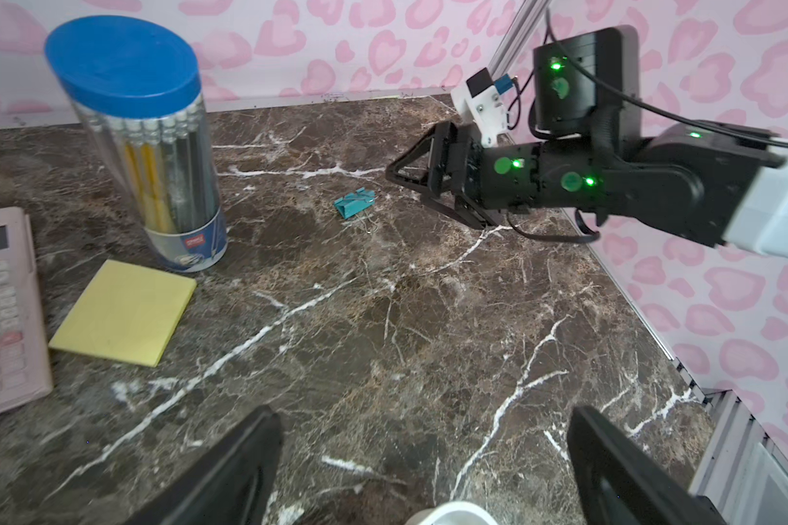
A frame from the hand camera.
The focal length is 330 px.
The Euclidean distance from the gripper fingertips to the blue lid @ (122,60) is 240 millimetres.
